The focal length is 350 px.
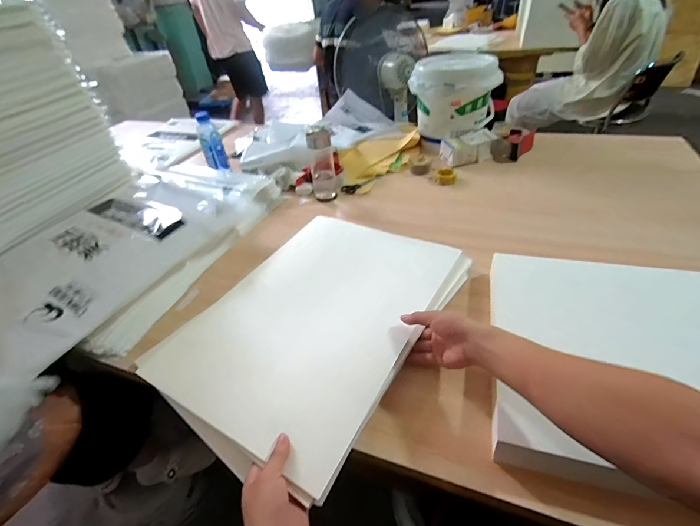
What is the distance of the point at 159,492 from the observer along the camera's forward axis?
3.406ft

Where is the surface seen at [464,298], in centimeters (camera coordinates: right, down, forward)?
(21.9, 6.7, 66.7)

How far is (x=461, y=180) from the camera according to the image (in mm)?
1003

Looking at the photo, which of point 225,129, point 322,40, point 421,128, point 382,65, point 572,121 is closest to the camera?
point 421,128

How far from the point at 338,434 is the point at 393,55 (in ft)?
4.31

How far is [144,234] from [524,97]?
2.02 meters

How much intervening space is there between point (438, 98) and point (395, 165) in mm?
230

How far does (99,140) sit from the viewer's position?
1.02m

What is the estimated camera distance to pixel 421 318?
53.6 centimetres

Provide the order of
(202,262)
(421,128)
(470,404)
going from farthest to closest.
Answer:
(421,128), (202,262), (470,404)

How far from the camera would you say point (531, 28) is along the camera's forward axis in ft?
7.13

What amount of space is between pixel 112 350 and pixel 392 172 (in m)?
0.86

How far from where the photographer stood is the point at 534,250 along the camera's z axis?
2.506ft

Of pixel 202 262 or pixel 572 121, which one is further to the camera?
pixel 572 121

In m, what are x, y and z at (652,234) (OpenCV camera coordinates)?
(0.639, -0.059, 0.736)

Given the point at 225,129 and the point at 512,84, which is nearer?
the point at 225,129

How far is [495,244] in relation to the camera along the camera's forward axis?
2.618ft

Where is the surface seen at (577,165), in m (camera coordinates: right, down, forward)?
(0.662, -0.282, 1.016)

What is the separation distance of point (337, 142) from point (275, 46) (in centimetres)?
159.2

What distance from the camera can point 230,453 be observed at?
481 mm

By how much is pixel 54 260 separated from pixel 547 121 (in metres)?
2.30

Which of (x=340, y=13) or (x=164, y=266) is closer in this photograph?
(x=164, y=266)

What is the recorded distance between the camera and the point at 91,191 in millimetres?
991
